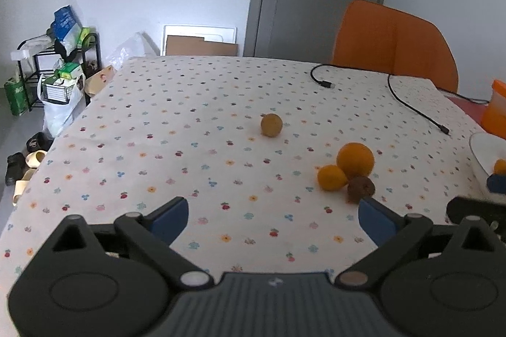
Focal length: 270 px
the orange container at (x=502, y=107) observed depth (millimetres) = 419
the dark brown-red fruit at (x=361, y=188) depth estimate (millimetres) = 228
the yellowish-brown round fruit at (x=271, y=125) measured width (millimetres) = 25
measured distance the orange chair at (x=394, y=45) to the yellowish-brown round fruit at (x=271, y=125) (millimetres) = 650
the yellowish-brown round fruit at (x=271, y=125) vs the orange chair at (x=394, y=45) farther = orange chair
